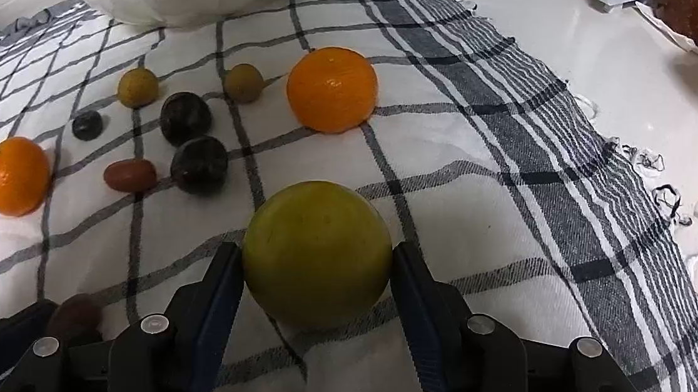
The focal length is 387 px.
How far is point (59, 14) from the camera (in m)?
0.405
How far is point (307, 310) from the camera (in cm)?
10.3
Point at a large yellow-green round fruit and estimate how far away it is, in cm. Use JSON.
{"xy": [318, 254], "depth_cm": 10.0}
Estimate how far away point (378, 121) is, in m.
0.195
